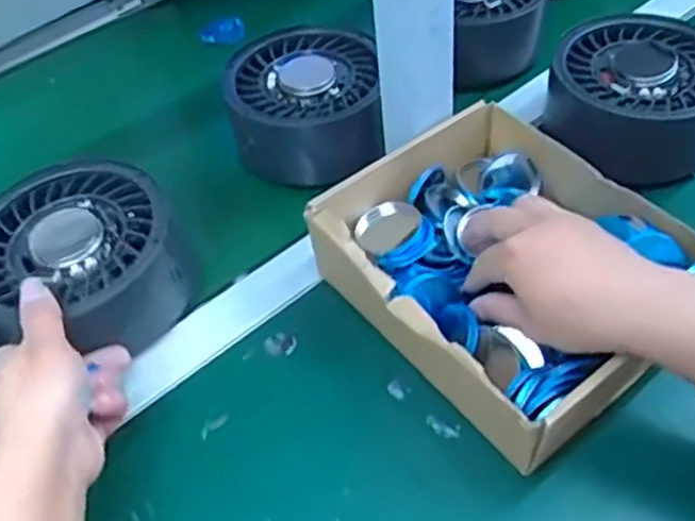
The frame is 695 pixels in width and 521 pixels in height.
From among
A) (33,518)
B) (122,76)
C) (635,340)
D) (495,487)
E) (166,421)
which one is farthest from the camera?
(122,76)

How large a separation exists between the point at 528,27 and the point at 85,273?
1.433 feet

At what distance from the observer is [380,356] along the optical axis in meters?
0.477

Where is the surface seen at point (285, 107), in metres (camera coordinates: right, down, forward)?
(-0.049, -0.122, 0.567)

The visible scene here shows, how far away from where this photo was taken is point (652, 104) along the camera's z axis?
520mm

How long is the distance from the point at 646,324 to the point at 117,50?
679 mm

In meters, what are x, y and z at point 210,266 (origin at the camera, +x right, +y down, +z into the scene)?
(-0.180, 0.008, 0.943)

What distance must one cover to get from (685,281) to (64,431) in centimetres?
32.8

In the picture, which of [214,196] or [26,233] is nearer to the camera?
[26,233]

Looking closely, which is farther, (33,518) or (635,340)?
(635,340)

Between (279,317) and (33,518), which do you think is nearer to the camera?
(33,518)

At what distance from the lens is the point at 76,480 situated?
1.199 feet

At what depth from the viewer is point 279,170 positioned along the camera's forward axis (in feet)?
1.982

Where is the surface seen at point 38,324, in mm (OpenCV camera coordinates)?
(-179, 37, 419)

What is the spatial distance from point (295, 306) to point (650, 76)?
0.323 meters

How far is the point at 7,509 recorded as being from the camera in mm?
321

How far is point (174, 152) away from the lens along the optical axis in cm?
89.5

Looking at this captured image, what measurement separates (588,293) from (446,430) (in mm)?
124

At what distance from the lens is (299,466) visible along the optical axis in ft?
1.419

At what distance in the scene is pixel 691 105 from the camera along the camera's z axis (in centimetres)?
51.6

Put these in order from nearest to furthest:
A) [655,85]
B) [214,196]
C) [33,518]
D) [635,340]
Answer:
[33,518], [635,340], [655,85], [214,196]

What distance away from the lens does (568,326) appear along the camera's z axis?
388 millimetres

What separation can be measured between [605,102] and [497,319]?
0.203m
